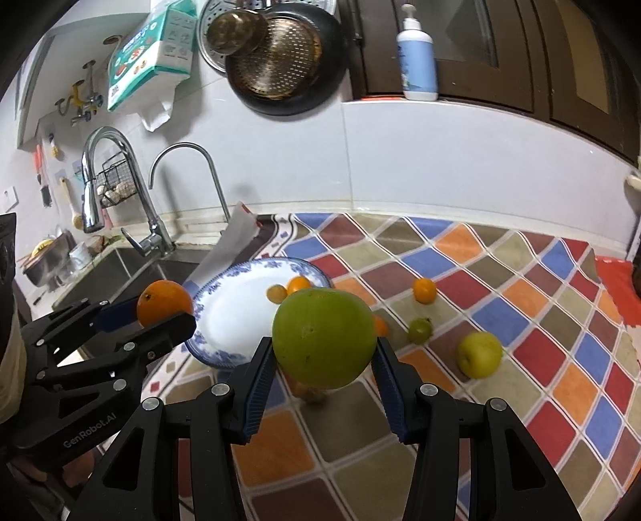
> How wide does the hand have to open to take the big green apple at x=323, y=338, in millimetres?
Something like 47 mm.
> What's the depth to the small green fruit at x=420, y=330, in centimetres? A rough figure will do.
25 cm, roughly.
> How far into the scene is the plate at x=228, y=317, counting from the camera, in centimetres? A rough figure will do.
33 cm.
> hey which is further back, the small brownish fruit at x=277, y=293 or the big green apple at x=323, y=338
Looks like the small brownish fruit.
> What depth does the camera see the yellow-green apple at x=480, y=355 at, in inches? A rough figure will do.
7 in or so.
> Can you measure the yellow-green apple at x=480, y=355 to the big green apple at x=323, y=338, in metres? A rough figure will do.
About 0.18 m.
